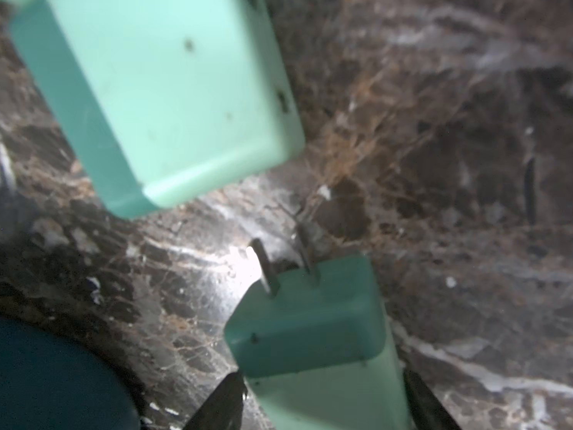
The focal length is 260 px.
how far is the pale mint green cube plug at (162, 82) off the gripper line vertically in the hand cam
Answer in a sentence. In the gripper's frame, the pale mint green cube plug at (162, 82) sits relative to its pointing line, up or down, at 0.090 metres up.
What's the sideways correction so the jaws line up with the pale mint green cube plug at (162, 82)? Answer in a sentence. In the left-right direction, the pale mint green cube plug at (162, 82) is displaced from the claw by 0.029 metres left.
